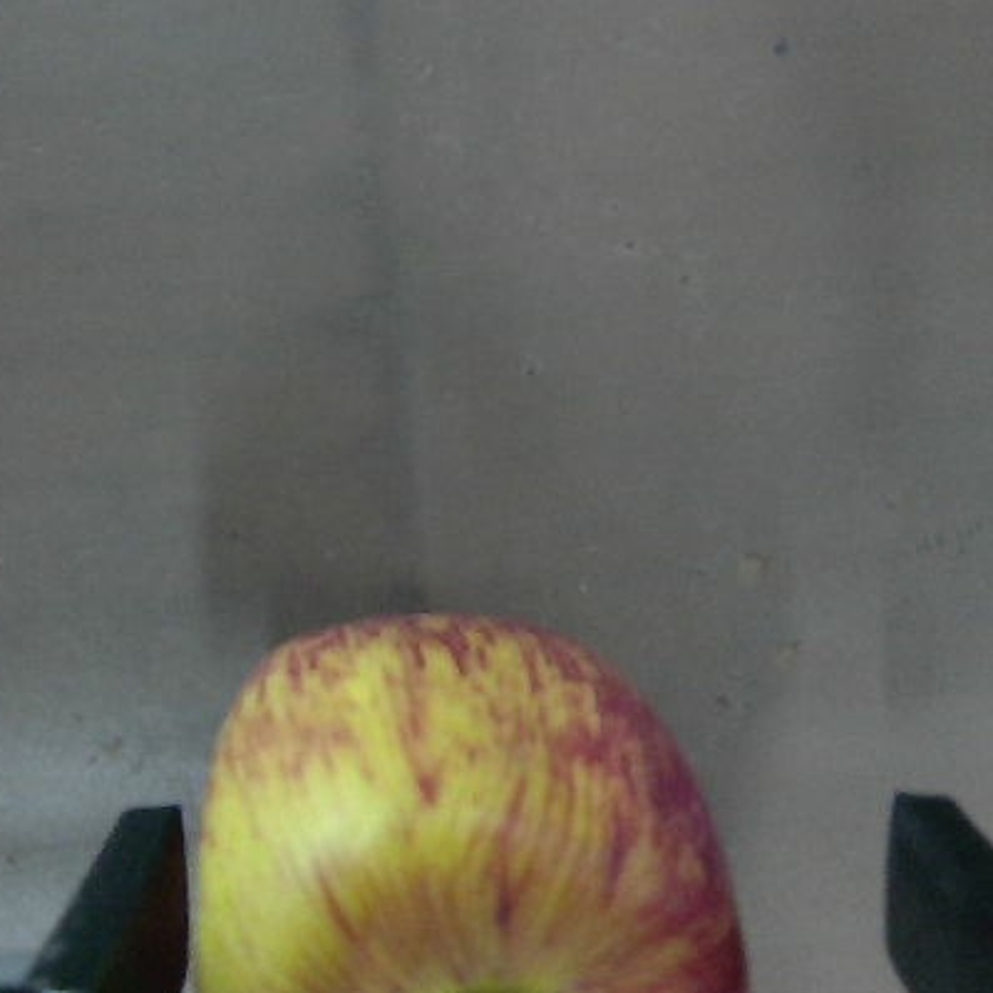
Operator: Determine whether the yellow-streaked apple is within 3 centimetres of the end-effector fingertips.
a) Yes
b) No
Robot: b) No
